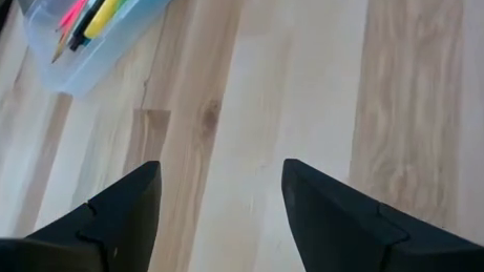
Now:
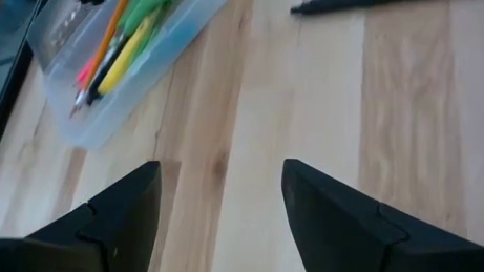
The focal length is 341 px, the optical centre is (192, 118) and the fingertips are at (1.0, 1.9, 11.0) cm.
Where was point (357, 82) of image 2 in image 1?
[359, 31]
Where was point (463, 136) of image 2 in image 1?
[464, 86]
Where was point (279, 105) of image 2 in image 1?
[276, 54]
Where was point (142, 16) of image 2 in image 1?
out of view
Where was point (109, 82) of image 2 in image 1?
[95, 26]
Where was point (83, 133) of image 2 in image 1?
[68, 79]
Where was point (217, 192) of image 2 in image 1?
[208, 141]
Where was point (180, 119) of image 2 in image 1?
[170, 66]
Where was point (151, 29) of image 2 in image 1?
out of view
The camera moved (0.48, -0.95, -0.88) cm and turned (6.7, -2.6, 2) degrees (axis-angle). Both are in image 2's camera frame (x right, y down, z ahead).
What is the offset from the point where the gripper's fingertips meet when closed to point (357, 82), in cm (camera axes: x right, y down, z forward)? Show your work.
In image 1: (359, 31)
Lens distortion: small
Corrected for the turn = (359, 31) rotated by (-6.7, 2.6, -2) degrees = (372, 65)
Disparity in y = 65 - 82 = -17 px
Pixels from centre = 65 - 118 = -53 px
Depth = (focal length × move down - pixels from centre × move ahead) / disparity = (341 × (-0.95) - (-53) × (-0.88)) / (-17) = (-323.95 - 46.64) / (-17) = -370.59 / (-17) = 21.8 cm
Right of the camera = (x - centre x) × depth / focal length = (357 - 192) × 21.8 / 341 = 10.5 cm
Down from the camera = (y - centre y) × depth / focal length = (82 - 118) × 21.8 / 341 = -2.3 cm
From the fingertips = (right, down, depth) - fingertips = (10.5, -2.3, 21.8) - (1.0, 1.9, 11.0) = (9.5, -4.2, 10.8) cm
Between the fingers? no
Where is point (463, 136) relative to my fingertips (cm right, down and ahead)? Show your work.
In image 1: (464, 86)
Lens distortion: small
Corrected for the turn = (464, 86) rotated by (-6.7, 2.6, -2) degrees = (488, 115)
Disparity in x = 488 - 463 = 25 px
Pixels from centre = 488 - 192 = 296 px
Depth = (focal length × move right - pixels from centre × move ahead) / disparity = (341 × 0.48 - 296 × (-0.88)) / 25 = (163.68 - (-260.48)) / 25 = 424.16 / 25 = 17.0 cm
Right of the camera ≈ 13.7 cm
Down from the camera ≈ 0.9 cm
From the fingertips = (right, down, depth) - fingertips = (13.7, 0.9, 17.0) - (1.0, 1.9, 11.0) = (12.7, -1.0, 6.0) cm
Between the fingers? no
